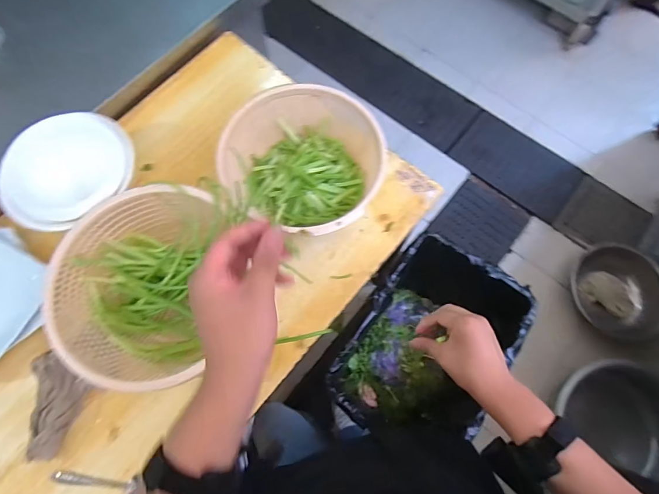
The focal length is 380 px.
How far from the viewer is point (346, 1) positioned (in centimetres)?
196.6

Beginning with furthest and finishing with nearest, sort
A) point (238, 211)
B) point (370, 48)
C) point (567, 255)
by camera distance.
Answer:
1. point (370, 48)
2. point (567, 255)
3. point (238, 211)

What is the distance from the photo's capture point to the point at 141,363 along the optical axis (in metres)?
0.636

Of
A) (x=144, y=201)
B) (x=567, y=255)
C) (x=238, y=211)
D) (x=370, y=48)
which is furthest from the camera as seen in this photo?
(x=370, y=48)

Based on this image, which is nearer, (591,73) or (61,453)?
(61,453)

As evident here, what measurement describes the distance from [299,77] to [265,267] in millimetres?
1549

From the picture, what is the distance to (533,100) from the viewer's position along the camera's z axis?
1754 millimetres

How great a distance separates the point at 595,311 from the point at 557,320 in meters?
0.128

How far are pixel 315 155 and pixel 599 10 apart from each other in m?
1.776

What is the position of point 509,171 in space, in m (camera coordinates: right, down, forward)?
(0.772, -0.324, 1.617)

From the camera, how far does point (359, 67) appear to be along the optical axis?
5.876ft

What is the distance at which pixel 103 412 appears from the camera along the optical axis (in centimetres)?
62.8

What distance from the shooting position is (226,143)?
2.114ft

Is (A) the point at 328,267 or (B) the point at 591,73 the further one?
(B) the point at 591,73

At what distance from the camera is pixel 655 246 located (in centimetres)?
149.4

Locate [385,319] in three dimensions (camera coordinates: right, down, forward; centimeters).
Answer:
(16.4, 21.0, 110.8)

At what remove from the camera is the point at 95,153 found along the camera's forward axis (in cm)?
66.8

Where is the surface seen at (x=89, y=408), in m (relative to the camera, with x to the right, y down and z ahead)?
(-0.384, 0.259, 0.625)

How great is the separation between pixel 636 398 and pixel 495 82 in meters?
1.431

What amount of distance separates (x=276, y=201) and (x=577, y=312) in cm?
123.3

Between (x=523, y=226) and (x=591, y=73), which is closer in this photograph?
(x=523, y=226)

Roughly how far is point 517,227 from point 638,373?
62.7 cm

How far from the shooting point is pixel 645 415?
4.078 ft
